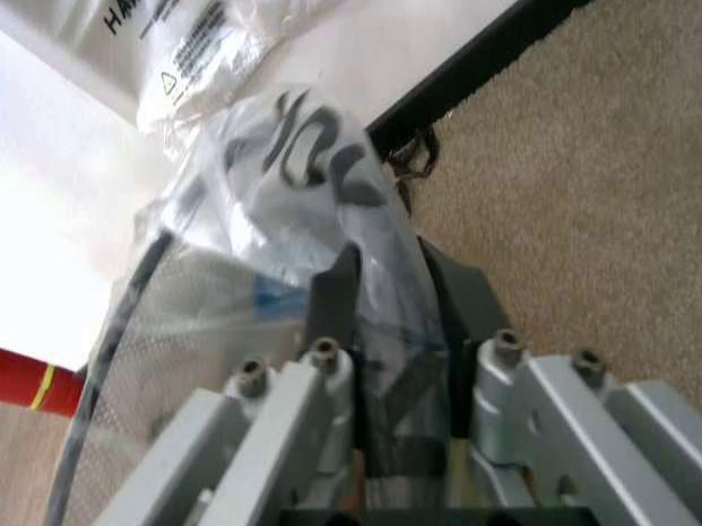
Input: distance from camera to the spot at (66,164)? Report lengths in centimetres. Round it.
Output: 48 centimetres
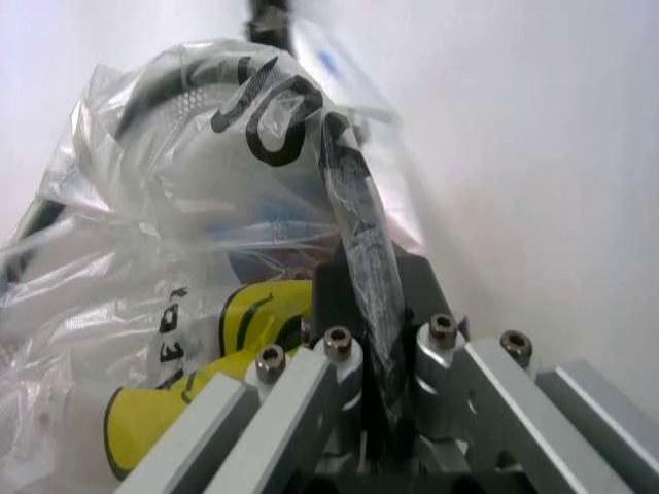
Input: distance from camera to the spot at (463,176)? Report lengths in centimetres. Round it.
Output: 39 centimetres
